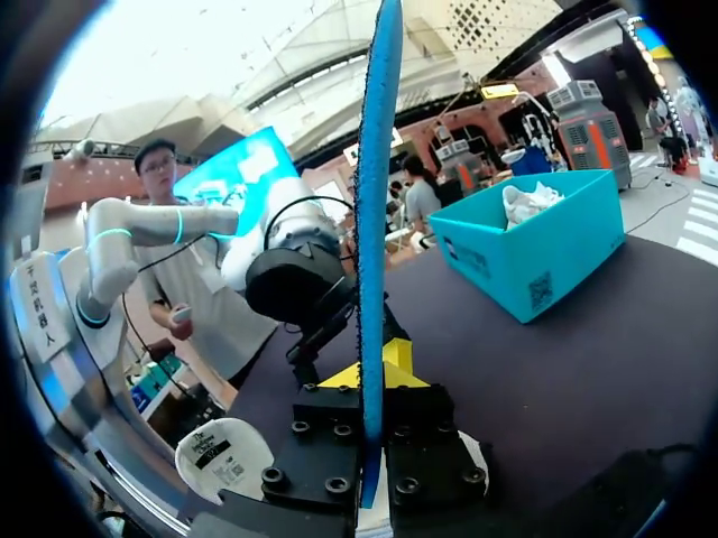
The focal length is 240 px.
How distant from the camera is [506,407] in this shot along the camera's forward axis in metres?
0.192

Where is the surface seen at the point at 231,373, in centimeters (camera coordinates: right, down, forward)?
(-53.5, 36.8, 71.2)

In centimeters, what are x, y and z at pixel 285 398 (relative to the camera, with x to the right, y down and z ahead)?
(-17.6, 24.3, 39.8)

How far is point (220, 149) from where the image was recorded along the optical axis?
428.6 cm

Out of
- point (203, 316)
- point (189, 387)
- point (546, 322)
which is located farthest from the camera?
point (189, 387)

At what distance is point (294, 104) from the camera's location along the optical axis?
14.676 feet

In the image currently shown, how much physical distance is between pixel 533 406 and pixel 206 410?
2175 millimetres

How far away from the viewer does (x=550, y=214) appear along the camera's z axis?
9.20 inches

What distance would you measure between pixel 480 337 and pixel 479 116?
7.237m

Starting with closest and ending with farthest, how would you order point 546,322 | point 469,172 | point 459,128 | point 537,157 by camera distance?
point 546,322
point 537,157
point 469,172
point 459,128

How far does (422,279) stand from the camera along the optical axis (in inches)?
24.22

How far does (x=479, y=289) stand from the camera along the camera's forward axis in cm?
42.8

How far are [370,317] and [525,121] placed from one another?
569.5cm

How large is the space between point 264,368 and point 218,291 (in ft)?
1.208

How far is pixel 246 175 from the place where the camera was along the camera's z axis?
1.247 meters

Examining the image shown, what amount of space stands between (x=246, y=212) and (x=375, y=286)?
5.009 ft

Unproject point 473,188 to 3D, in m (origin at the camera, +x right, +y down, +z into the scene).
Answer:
(2.106, -1.845, 4.473)

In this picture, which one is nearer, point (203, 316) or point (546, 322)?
point (546, 322)

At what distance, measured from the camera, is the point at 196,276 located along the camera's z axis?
68.7cm

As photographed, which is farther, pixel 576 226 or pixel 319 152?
pixel 319 152

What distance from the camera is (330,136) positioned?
18.896ft

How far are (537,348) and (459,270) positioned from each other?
30.7 centimetres

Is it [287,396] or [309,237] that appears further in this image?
[287,396]
